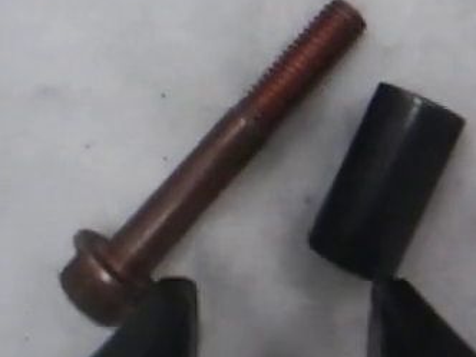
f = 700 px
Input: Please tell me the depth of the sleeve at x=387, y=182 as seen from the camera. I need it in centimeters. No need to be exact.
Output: 13cm
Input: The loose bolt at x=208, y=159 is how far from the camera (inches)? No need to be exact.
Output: 5in
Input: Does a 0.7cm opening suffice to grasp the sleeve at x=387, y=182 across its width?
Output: no
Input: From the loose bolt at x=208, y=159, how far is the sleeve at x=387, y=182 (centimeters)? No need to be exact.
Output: 3cm
